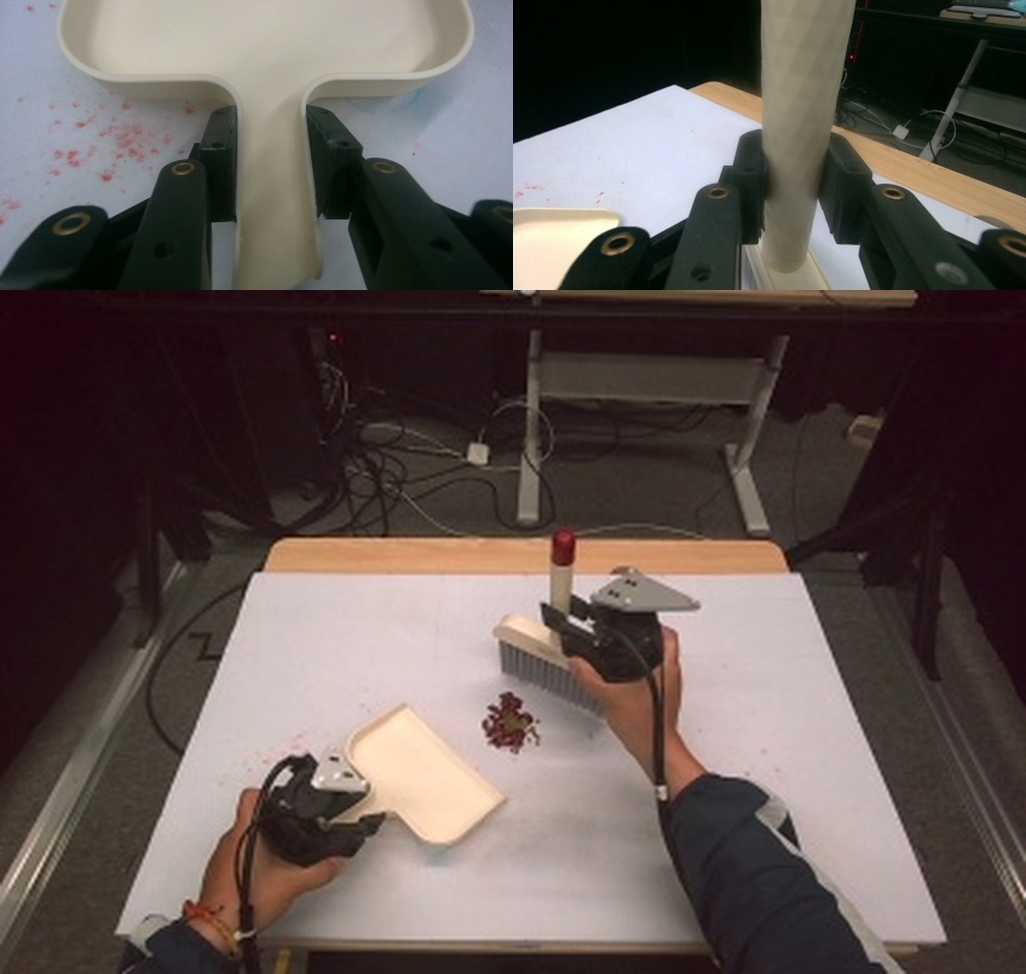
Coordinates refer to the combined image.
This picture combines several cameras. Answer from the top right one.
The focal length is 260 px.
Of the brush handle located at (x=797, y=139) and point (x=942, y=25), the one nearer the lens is the brush handle located at (x=797, y=139).
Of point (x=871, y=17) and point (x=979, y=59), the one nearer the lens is point (x=871, y=17).
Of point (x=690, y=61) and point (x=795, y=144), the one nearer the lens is point (x=795, y=144).
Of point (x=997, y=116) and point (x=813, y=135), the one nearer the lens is point (x=813, y=135).
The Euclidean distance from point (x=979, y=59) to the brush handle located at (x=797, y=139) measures 149.7 cm.
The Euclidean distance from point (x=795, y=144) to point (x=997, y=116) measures 162.3 cm.
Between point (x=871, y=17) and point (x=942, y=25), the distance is 22.6 cm.
